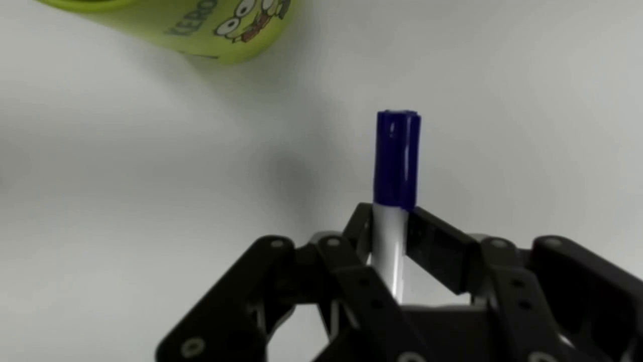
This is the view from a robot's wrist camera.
Estimate the dark blue cap's real width, not how big it looks in the image. I need it in millimetres. Approximately 17 mm
How much length does the dark blue cap have, in millimetres? Approximately 39 mm
